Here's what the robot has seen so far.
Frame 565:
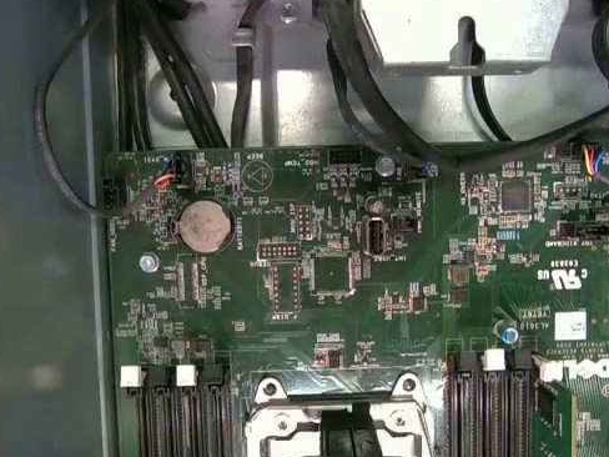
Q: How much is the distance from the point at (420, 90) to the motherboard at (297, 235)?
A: approx. 8.0 cm
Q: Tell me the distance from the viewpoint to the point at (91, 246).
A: approx. 19.1 cm
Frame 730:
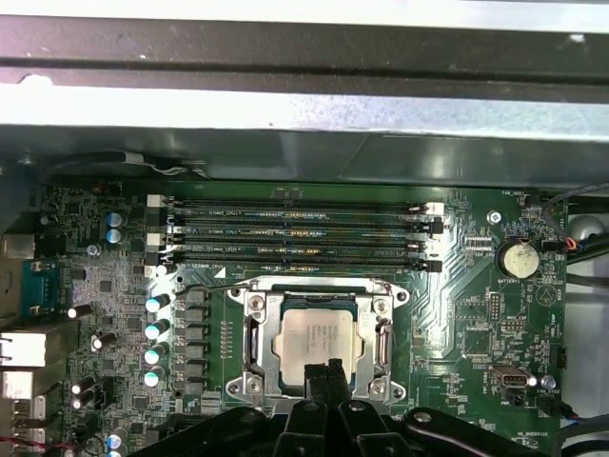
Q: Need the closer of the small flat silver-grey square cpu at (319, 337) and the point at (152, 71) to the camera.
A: the point at (152, 71)
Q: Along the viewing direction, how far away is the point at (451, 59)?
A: approx. 6.4 cm
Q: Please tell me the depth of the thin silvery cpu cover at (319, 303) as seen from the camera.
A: approx. 21.0 cm
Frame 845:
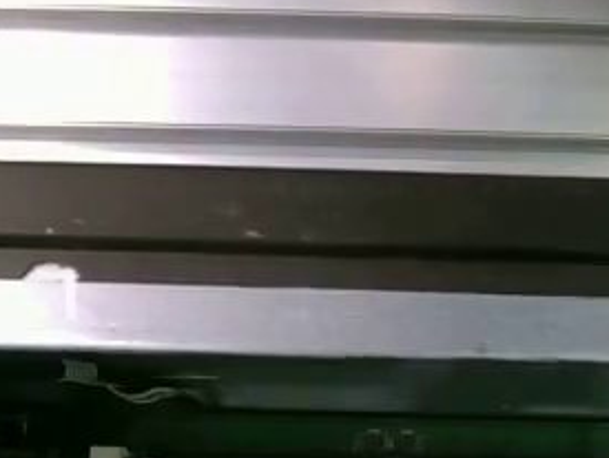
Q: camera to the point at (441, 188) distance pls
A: approx. 8.6 cm
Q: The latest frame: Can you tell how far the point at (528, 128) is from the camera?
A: approx. 27.2 cm
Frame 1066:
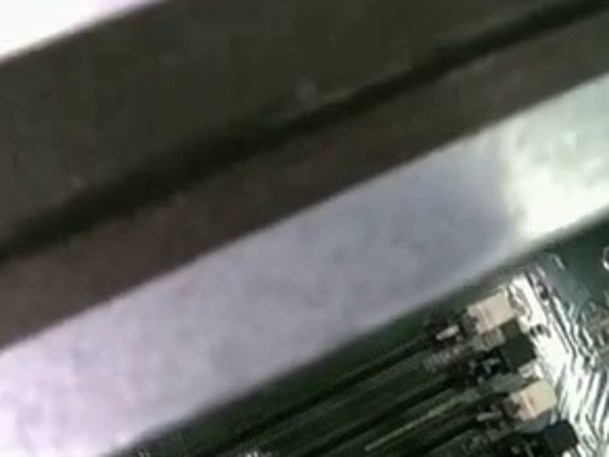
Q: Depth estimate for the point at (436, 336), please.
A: approx. 18.5 cm
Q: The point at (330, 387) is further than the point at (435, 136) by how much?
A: approx. 14.1 cm
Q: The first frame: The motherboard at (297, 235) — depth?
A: approx. 19.7 cm
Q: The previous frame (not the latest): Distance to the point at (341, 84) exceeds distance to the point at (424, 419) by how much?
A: approx. 5.9 cm
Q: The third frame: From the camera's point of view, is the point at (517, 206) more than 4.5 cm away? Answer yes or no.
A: yes
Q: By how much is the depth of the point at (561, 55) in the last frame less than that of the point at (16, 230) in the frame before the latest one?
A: 4.5 cm
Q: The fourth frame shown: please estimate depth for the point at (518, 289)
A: approx. 18.9 cm
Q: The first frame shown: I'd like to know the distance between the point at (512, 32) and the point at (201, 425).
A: approx. 17.6 cm
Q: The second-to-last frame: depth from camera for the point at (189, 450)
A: approx. 22.6 cm
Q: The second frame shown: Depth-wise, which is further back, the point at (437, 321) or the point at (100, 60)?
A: the point at (437, 321)
